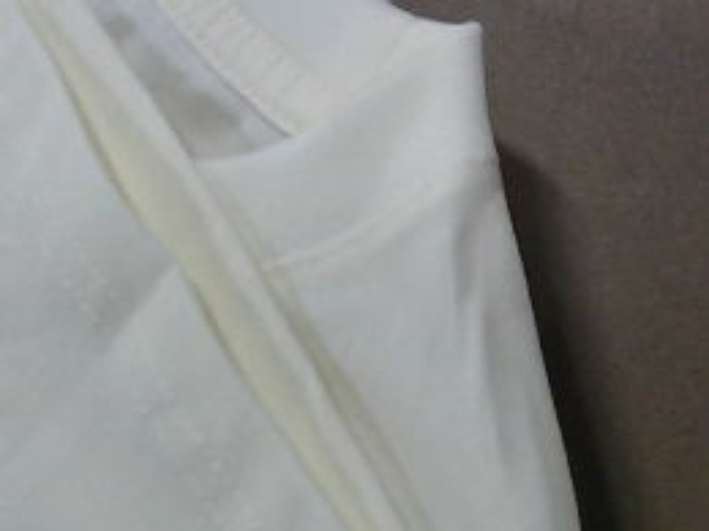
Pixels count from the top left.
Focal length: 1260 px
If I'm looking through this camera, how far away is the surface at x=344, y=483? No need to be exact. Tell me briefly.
Its depth is about 199 millimetres.

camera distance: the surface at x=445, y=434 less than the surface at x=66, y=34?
Yes.

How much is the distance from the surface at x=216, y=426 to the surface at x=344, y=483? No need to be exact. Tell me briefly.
Estimated: 27 millimetres.

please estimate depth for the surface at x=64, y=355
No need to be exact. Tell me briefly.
It's roughly 228 millimetres from the lens.

